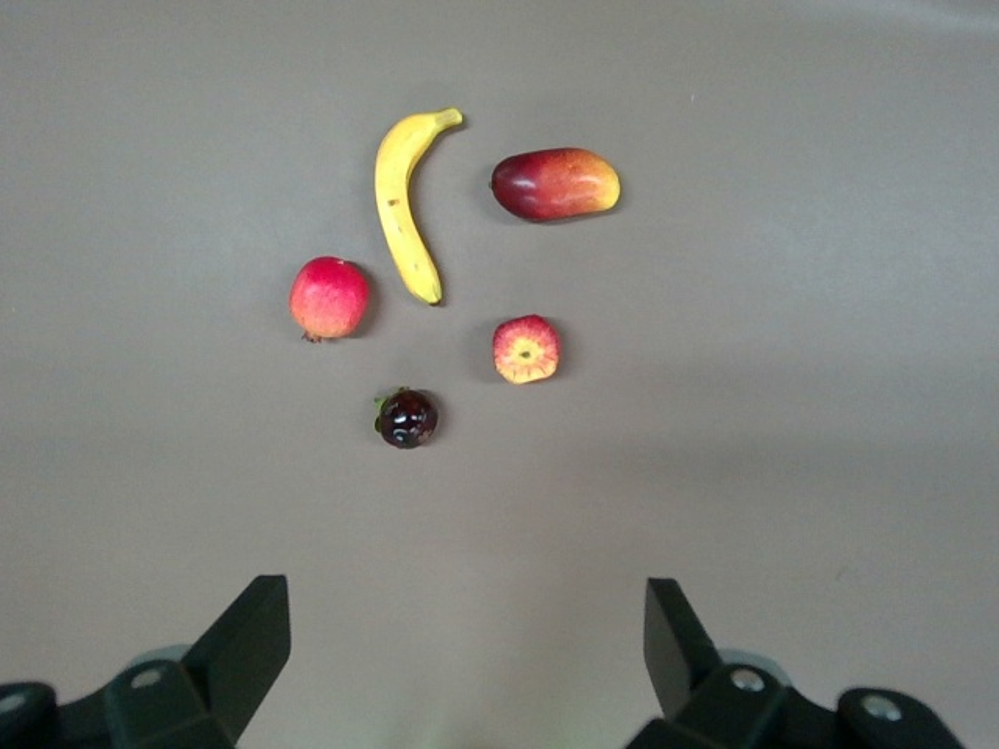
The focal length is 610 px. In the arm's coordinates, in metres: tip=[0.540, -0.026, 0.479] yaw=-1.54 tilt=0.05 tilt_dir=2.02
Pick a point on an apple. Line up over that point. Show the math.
Apple: at (526, 350)
Spot straight below the gripper: (515, 390)
Gap right in the image ≈ 0.013 m
Gap up in the image ≈ 0.046 m
Image right, in the arm's axes = (cos(yaw), sin(yaw)) = (cos(-1.54), sin(-1.54)) = (0.031, -1.000)
Image up, in the arm's axes = (-sin(yaw), cos(yaw)) = (1.000, 0.031)
Move = gap right × image right + gap up × image up = 0.013 × (0.031, -1.000) + 0.046 × (1.000, 0.031) = (0.046, -0.012) m
Target = tip + move = (0.540, -0.026) + (0.046, -0.012) = (0.586, -0.038) m
Length of the move = √(0.046² + (-0.012)²) = 0.048 m
Lined up before moving (within 0.02 m)? 0.048 ≥ 0.02, so no
